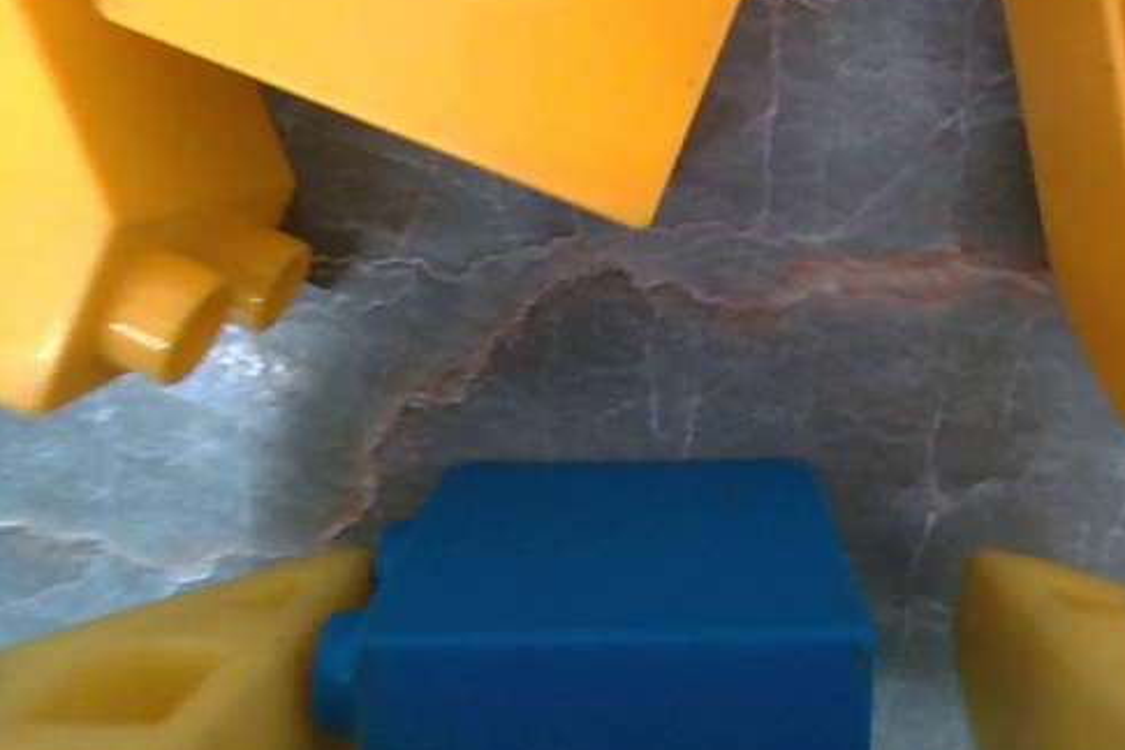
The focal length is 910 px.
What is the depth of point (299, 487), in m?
0.10
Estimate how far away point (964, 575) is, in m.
0.09
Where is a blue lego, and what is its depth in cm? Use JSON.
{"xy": [589, 637], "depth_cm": 6.6}
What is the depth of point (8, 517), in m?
0.10
